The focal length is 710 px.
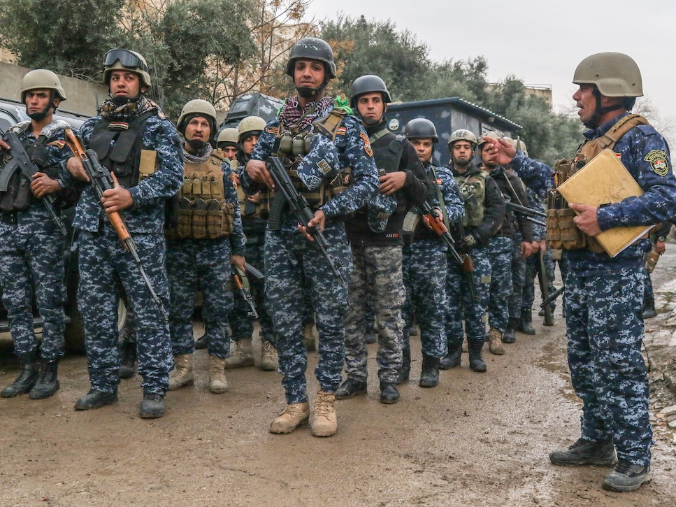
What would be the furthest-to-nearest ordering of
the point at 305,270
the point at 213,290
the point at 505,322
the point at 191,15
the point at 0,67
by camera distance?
the point at 191,15 > the point at 0,67 > the point at 505,322 > the point at 213,290 > the point at 305,270

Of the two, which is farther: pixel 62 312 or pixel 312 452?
pixel 62 312

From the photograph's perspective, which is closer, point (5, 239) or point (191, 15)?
point (5, 239)

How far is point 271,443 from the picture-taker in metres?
4.10

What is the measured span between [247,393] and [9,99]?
3.24m

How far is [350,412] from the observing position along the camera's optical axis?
15.9 ft

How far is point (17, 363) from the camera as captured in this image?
6.32 meters

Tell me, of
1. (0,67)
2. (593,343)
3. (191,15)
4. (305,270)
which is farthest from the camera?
(191,15)

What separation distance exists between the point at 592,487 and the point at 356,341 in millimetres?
2145

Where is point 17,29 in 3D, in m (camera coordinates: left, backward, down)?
(6.21, -13.90, -4.35)

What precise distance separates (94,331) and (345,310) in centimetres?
168

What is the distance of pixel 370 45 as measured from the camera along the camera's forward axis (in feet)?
90.5

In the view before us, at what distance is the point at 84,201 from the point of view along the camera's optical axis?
464 cm

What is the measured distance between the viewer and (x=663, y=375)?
586cm

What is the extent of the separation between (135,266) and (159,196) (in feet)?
1.58

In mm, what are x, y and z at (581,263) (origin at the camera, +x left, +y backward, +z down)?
(-1244, -3637, 50)

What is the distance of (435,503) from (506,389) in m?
2.58

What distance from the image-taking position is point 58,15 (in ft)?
45.2

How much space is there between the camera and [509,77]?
29468 mm

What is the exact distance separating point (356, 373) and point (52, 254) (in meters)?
2.34

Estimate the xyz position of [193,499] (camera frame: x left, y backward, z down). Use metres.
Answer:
(0.65, -3.23, 1.11)

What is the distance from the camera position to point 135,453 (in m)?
3.89
